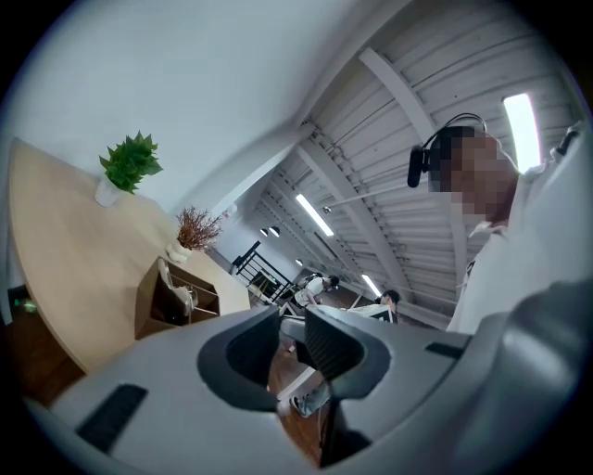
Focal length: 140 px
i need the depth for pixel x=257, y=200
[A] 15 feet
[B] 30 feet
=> [A] 15 feet
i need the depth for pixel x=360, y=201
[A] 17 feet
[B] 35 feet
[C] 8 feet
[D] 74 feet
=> [C] 8 feet
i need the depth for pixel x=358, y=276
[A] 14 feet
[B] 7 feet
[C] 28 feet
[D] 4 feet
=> [A] 14 feet
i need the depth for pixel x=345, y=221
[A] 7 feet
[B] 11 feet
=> [B] 11 feet
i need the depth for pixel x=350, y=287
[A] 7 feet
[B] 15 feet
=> [B] 15 feet
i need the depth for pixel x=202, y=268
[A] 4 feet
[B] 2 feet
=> [B] 2 feet
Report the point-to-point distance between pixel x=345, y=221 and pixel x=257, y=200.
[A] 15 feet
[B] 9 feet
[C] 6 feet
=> [B] 9 feet
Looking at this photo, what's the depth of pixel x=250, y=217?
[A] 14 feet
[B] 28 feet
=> [A] 14 feet
